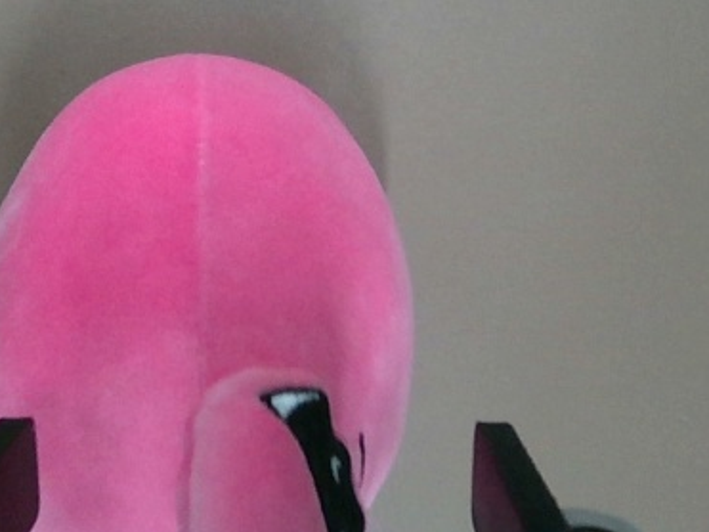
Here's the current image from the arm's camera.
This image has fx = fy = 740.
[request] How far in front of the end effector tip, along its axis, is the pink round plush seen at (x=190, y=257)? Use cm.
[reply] Around 1.4 cm to go.
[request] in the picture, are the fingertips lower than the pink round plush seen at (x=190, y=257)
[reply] Yes.
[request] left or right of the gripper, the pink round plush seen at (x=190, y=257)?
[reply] My answer: left.
